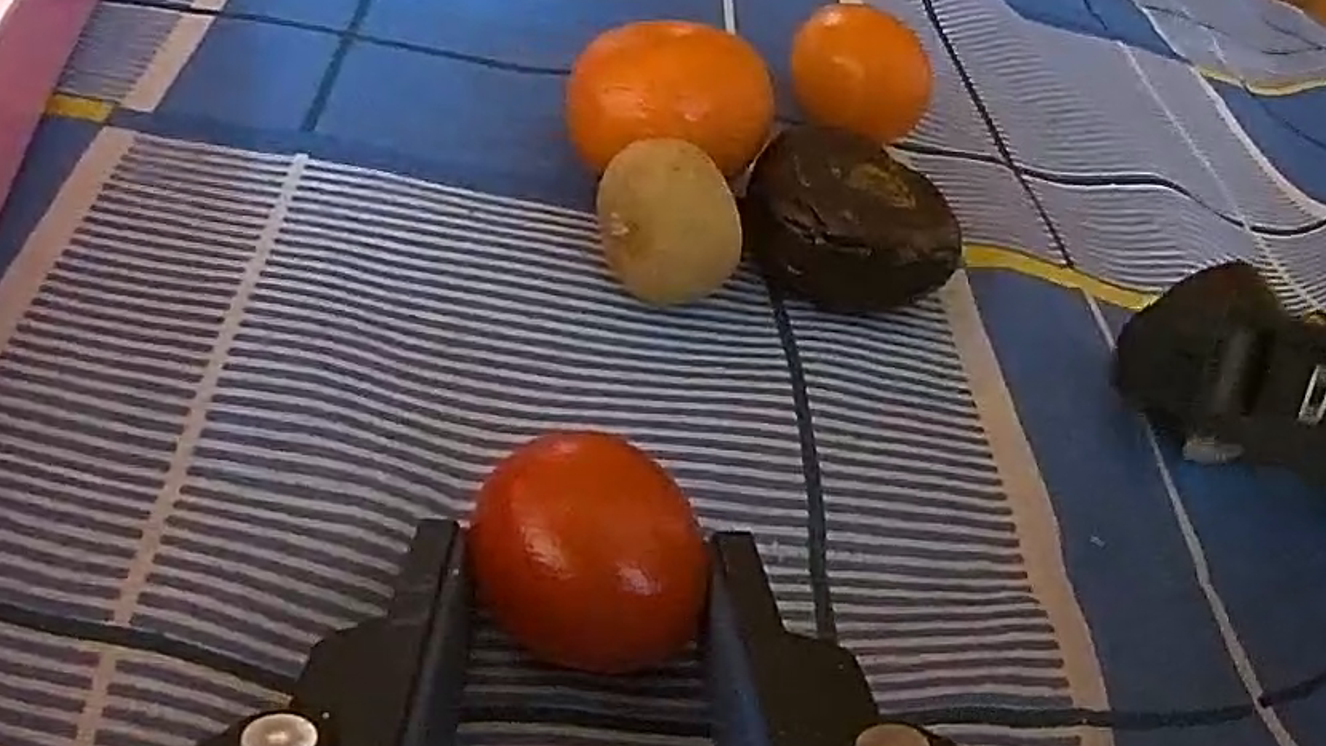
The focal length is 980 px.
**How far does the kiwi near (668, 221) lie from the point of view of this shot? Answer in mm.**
Roughly 165mm

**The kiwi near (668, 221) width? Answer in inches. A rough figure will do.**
Roughly 1in

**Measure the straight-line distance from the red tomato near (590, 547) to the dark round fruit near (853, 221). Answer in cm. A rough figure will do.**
Roughly 9cm

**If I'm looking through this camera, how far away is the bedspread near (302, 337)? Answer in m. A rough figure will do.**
Roughly 0.15m

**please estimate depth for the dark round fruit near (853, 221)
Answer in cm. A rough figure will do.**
Roughly 18cm

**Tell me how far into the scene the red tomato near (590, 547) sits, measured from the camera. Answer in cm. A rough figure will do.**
Roughly 11cm

